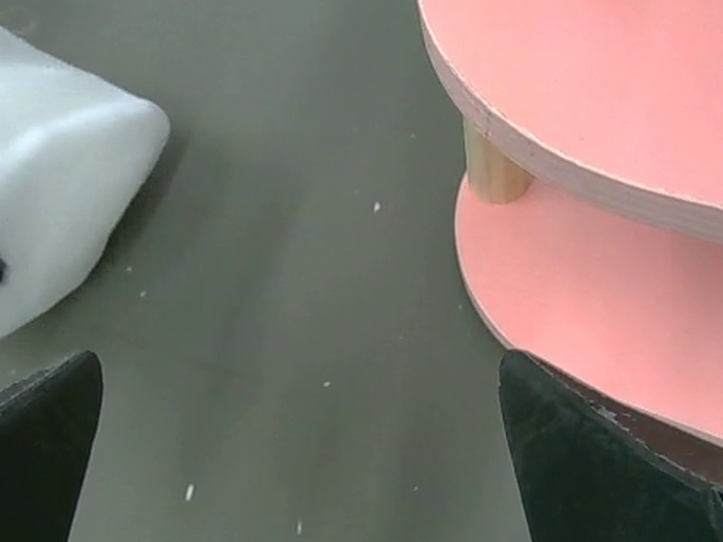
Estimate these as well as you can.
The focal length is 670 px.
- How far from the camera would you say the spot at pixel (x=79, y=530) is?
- 0.340 meters
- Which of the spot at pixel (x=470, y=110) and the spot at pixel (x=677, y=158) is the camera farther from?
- the spot at pixel (x=470, y=110)
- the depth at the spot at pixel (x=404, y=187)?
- 0.390 meters
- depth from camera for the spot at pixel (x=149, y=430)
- 0.356 meters
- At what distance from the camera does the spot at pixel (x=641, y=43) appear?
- 0.167 meters
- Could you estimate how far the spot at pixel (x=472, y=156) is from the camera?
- 0.318 meters
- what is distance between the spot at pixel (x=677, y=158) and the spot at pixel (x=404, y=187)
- 0.242 meters
